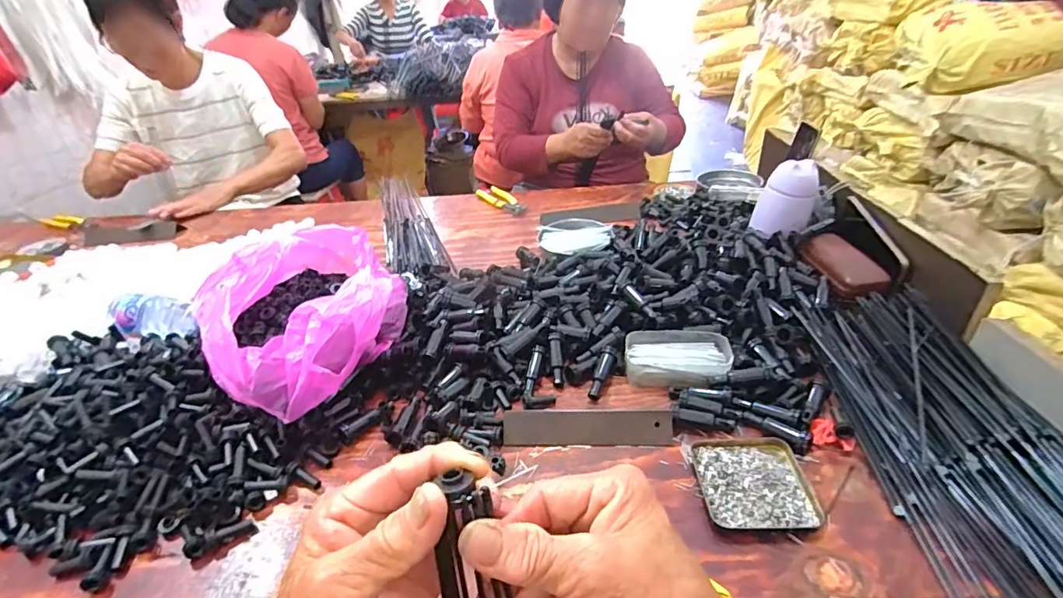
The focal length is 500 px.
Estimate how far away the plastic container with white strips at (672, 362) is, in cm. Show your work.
Opposite edges: (624, 358), (734, 358)
Real size across the view ≈ 13.1 cm
Size in the image = 734 − 624 = 110 px
Distance from the camera = focal length × real size / size in the image = 500 × 13.1 / 110 = 59.5 cm
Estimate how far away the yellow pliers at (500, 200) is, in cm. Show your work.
Opposite edges: (476, 189), (524, 211)
Real size across the view ≈ 11.6 cm
Size in the image = √((524 − 476)² + (211 − 189)²) = 53 px
Distance from the camera = focal length × real size / size in the image = 500 × 11.6 / 53 = 109.4 cm
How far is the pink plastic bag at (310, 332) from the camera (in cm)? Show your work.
Opposite edges: (213, 379), (373, 247)
Real size across the view ≈ 25.6 cm
Size in the image = √((373 − 213)² + (379 − 247)²) = 207 px
Distance from the camera = focal length × real size / size in the image = 500 × 25.6 / 207 = 61.8 cm
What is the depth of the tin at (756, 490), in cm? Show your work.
Opposite edges: (690, 449), (824, 522)
Real size across the view ≈ 14.3 cm
Size in the image = √((824 − 690)² + (522 − 449)²) = 153 px
Distance from the camera = focal length × real size / size in the image = 500 × 14.3 / 153 = 46.7 cm
